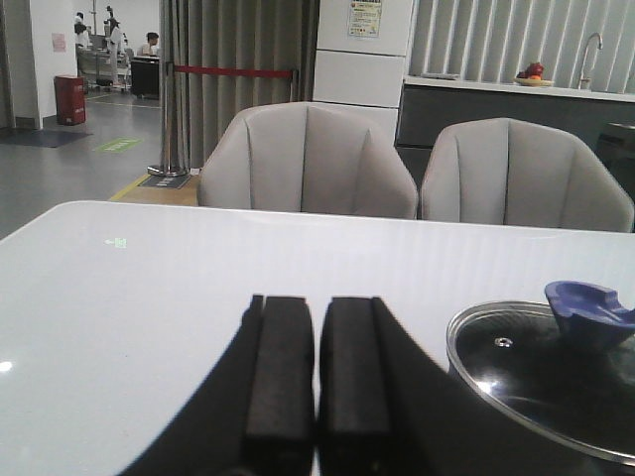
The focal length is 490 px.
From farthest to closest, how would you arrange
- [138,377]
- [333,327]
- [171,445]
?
1. [138,377]
2. [333,327]
3. [171,445]

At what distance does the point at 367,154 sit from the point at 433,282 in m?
0.525

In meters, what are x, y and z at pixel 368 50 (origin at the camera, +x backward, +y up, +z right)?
(-2.954, 1.009, 0.304)

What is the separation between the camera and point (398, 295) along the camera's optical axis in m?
0.605

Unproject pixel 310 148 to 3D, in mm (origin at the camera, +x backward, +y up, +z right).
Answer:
(-1152, 164, -19)

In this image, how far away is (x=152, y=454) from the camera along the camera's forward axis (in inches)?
2.51

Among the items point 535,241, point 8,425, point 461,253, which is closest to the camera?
point 8,425

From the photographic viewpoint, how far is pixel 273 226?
0.805 metres

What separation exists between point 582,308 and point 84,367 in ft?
1.292

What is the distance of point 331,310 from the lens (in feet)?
0.350

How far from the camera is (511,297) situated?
62.5 cm

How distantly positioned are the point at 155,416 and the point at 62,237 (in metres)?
0.411

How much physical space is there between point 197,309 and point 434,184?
704mm

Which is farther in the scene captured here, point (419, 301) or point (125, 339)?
point (419, 301)

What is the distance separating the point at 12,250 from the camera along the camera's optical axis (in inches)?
25.13

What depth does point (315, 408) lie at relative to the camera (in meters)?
0.085

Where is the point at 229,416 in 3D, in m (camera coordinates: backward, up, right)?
(-0.074, -0.030, -0.013)

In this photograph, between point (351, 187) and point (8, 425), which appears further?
point (351, 187)

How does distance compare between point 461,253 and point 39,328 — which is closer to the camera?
point 39,328

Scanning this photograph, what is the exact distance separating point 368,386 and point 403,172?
1.025m

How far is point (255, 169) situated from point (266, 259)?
46.8 centimetres

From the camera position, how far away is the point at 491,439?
0.070m

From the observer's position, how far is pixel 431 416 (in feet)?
0.243
